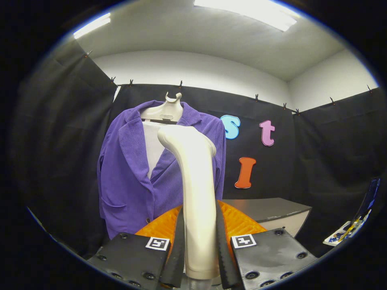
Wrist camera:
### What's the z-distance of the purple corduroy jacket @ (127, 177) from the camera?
36.5 cm

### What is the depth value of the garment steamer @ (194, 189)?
11.2 cm

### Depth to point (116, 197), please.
33.8 cm

